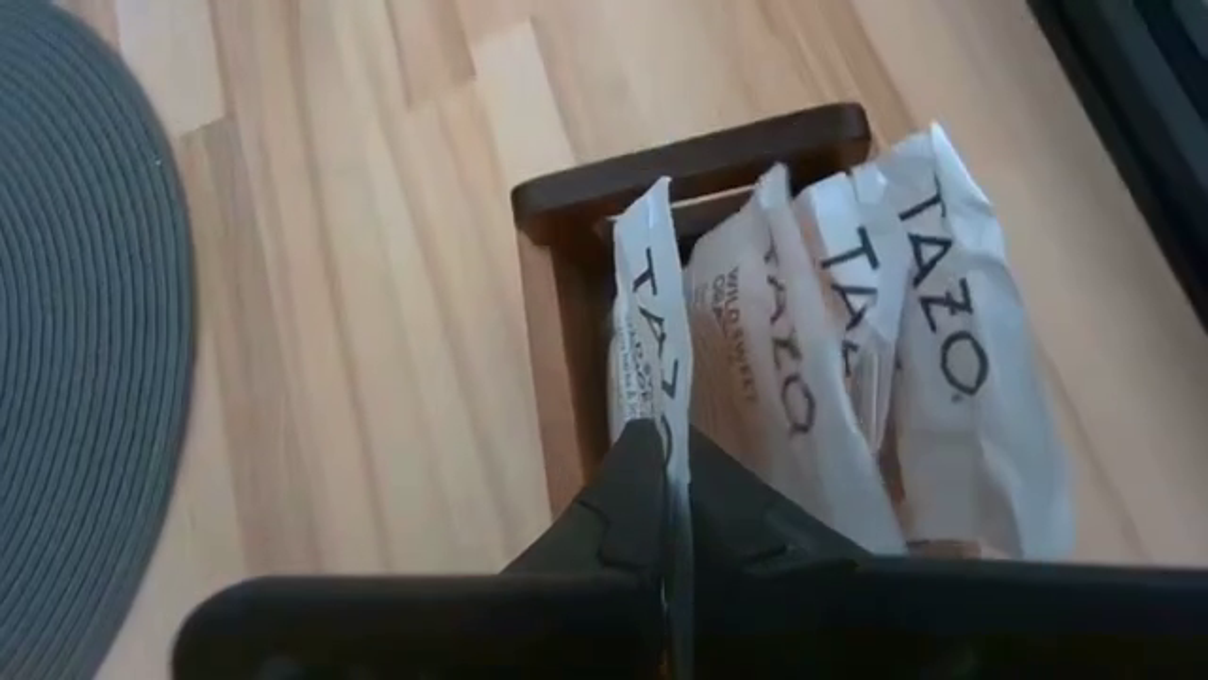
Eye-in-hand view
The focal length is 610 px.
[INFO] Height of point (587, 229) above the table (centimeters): 5
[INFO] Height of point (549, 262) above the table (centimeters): 5
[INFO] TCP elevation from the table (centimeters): 6
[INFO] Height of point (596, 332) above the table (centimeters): 4
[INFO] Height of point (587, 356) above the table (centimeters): 4
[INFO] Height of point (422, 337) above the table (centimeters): 0
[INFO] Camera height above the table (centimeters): 17
